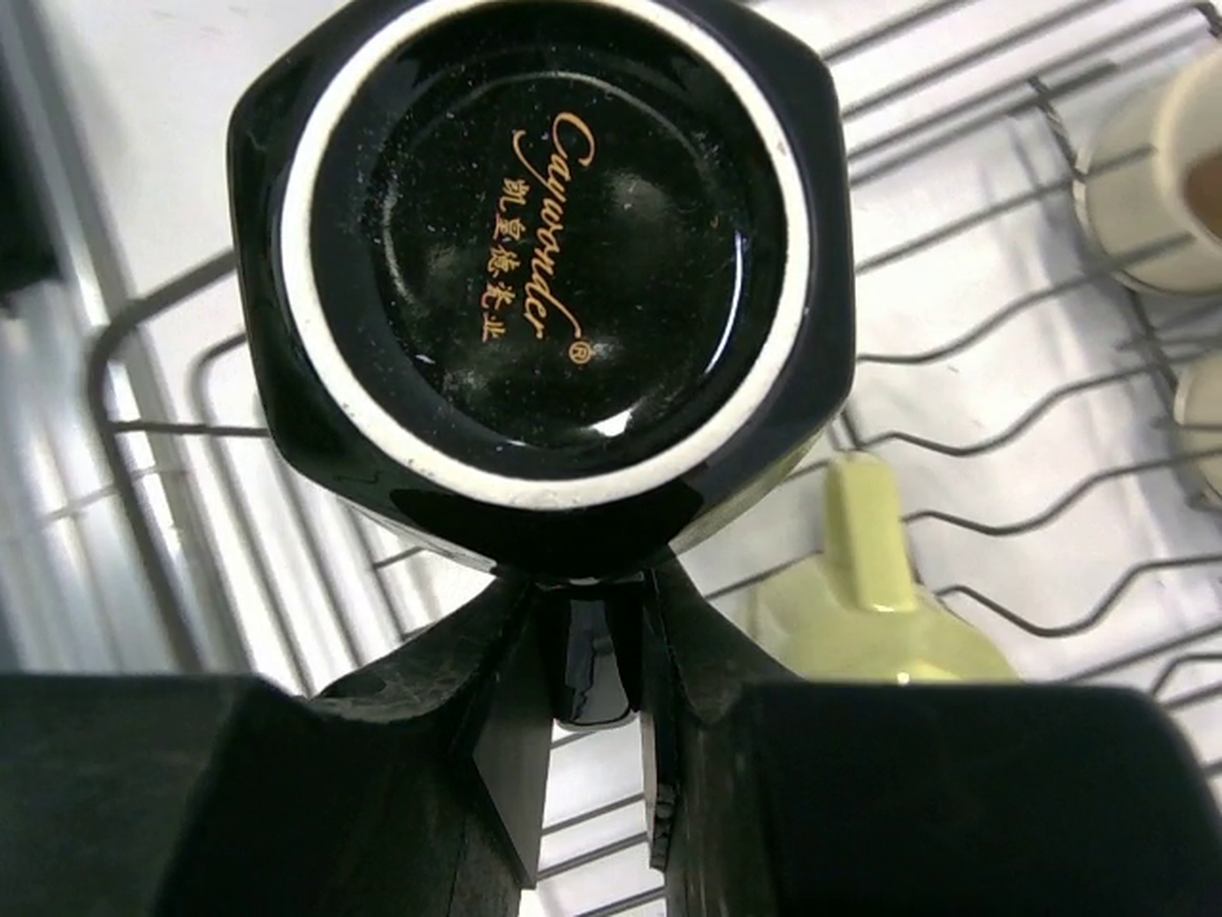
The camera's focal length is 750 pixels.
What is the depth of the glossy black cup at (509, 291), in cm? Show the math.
Actual span ≈ 5.8 cm
Endpoints: (243, 291), (850, 291)
Span in the image = 850 - 243 = 607 px
Distance = focal length * actual span / span in the image = 750 * 5.8 / 607 = 7.2 cm
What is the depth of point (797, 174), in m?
0.069
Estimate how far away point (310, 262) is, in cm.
6.7
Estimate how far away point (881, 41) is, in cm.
29.5
